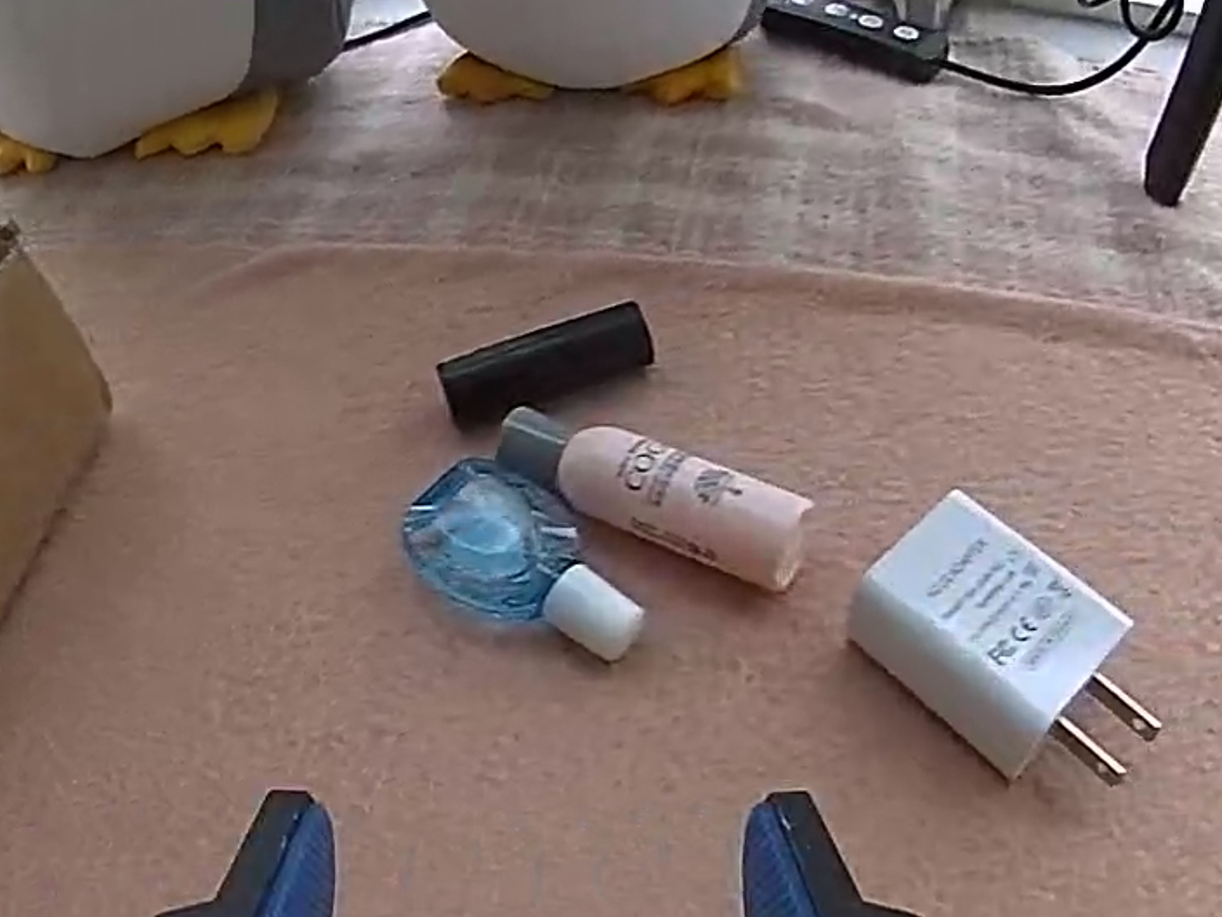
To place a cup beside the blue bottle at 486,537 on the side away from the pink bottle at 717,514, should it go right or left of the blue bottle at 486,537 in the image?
left
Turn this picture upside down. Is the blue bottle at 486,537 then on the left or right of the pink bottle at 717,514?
right
